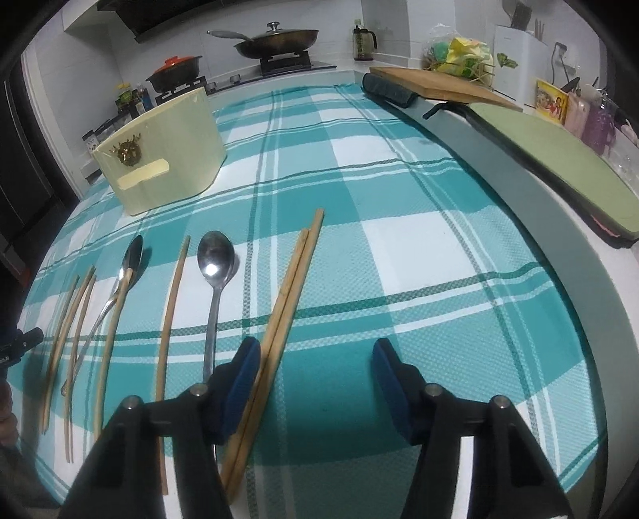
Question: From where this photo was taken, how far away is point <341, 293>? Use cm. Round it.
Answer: about 16 cm

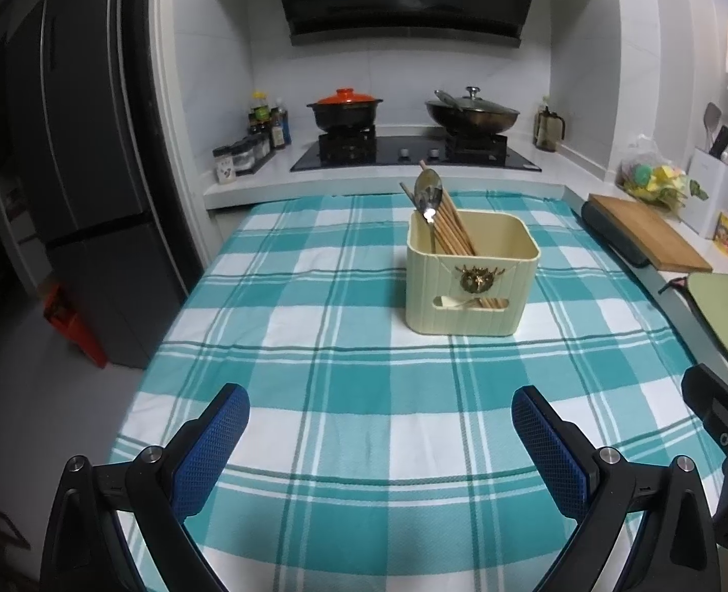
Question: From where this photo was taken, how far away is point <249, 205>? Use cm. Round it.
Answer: about 81 cm

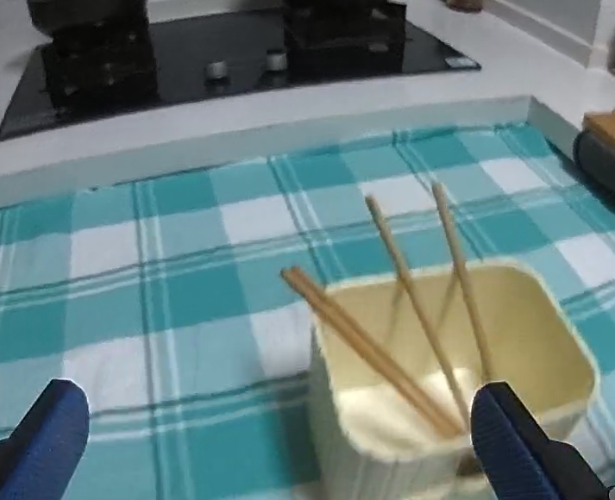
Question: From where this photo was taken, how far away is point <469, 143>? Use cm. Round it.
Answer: about 71 cm

